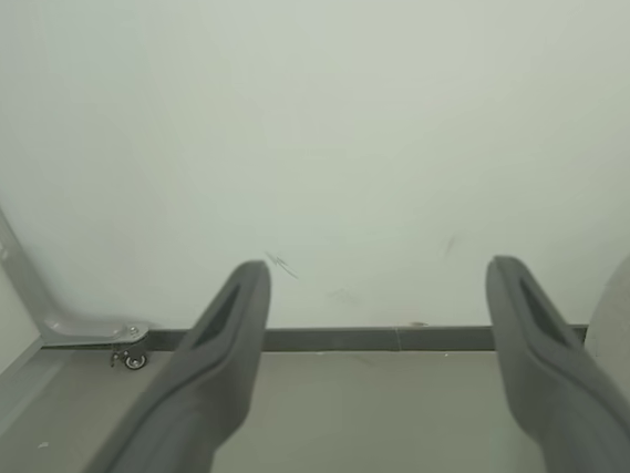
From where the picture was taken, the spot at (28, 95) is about 34.0 inches away.
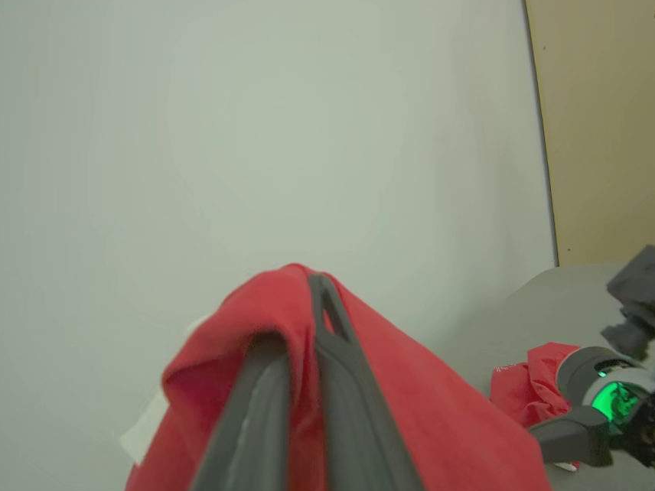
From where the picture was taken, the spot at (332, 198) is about 26.6 inches away.
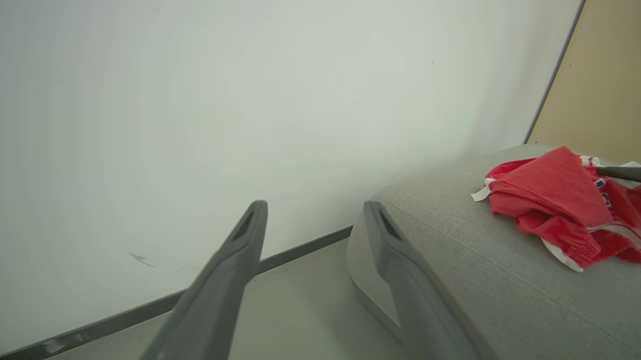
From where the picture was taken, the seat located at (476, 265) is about 14.8 inches away.
